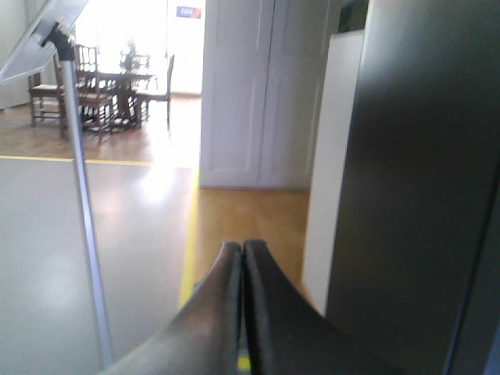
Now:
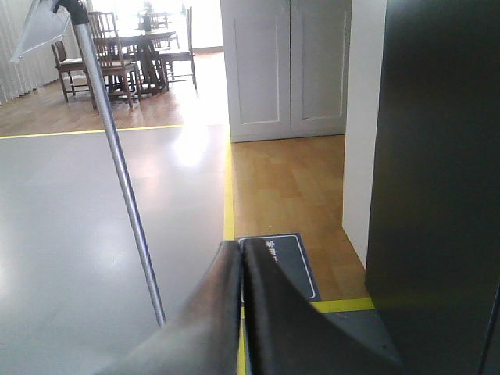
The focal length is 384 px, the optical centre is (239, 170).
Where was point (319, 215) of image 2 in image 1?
hidden
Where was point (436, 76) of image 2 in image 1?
[399, 150]
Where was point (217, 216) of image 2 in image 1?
[176, 260]
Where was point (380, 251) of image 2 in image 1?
[336, 310]
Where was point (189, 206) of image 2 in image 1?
[148, 247]
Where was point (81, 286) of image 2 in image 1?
[22, 322]
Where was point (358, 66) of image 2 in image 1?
[329, 130]
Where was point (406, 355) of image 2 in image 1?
out of view
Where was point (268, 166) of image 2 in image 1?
[233, 214]
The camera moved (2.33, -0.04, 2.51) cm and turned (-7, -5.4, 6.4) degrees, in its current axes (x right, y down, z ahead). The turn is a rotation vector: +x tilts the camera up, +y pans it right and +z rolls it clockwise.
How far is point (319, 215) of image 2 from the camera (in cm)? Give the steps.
In image 1: hidden, so can't triangulate
Depth ≈ 184.6 cm
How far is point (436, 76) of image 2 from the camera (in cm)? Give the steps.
In image 1: (399, 150)
Lens distortion: small
Corrected for the turn = (399, 150) rotated by (7, 5.4, -6.4) degrees = (440, 79)
Parallax in x = 440 - 436 = 4 px, too small to triangulate
Depth ≈ 77.9 cm
